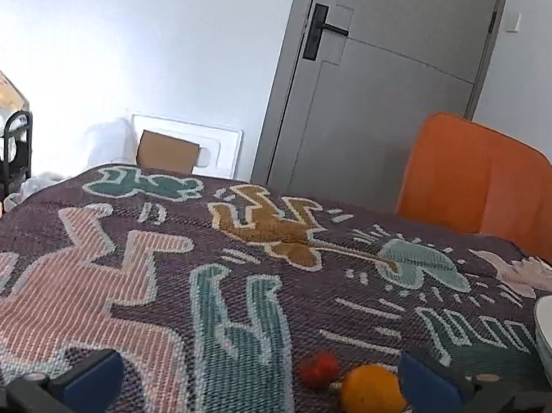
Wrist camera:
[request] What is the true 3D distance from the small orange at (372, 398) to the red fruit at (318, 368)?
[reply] 3.7 centimeters
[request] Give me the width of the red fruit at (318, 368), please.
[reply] 2.4 centimeters
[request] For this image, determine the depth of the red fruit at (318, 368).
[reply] 23.2 centimeters
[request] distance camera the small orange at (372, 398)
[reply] 21.0 centimeters
